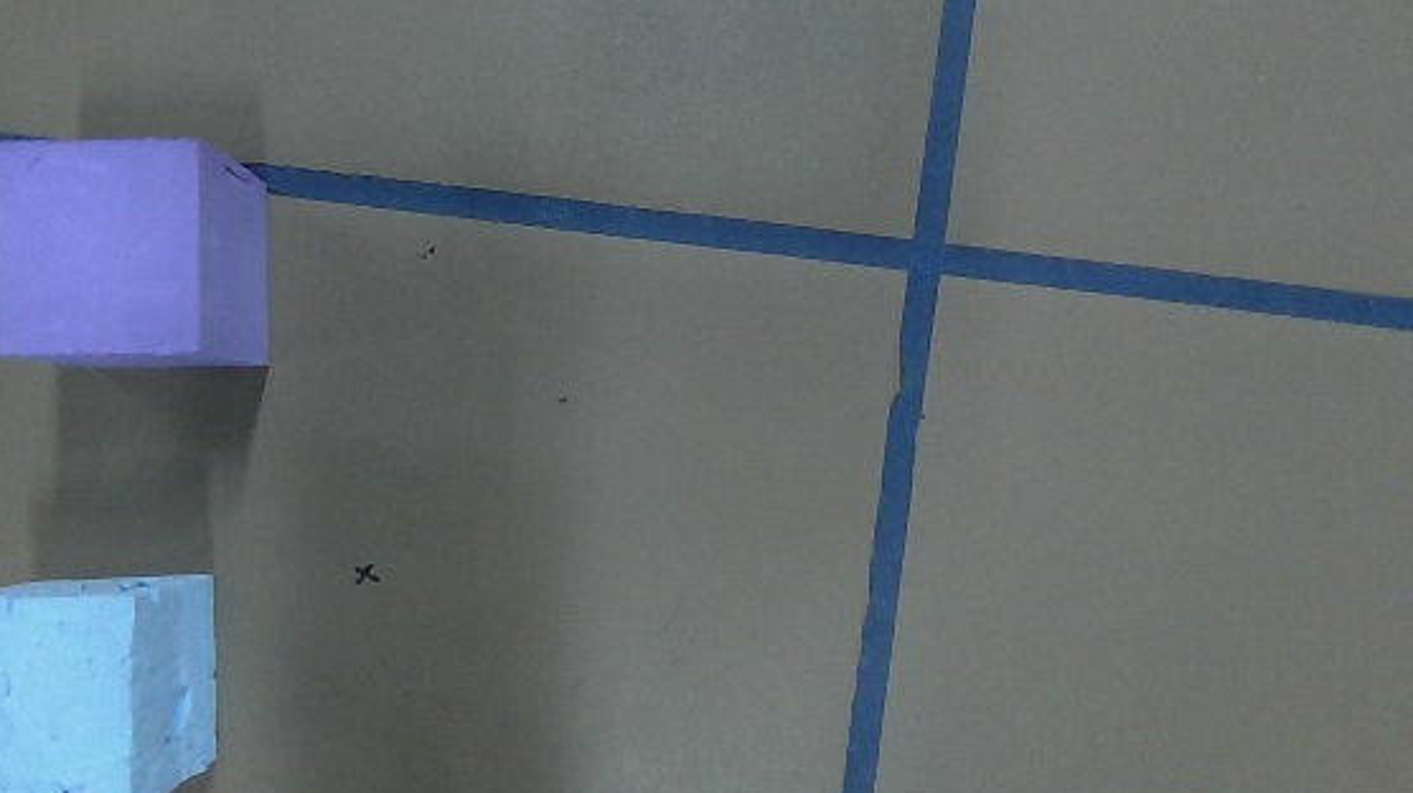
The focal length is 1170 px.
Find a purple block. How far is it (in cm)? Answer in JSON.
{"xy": [128, 242], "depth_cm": 32.4}
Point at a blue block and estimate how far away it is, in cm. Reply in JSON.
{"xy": [77, 682], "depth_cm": 32.1}
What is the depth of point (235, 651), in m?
0.383
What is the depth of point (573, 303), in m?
0.380
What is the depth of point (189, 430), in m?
0.384
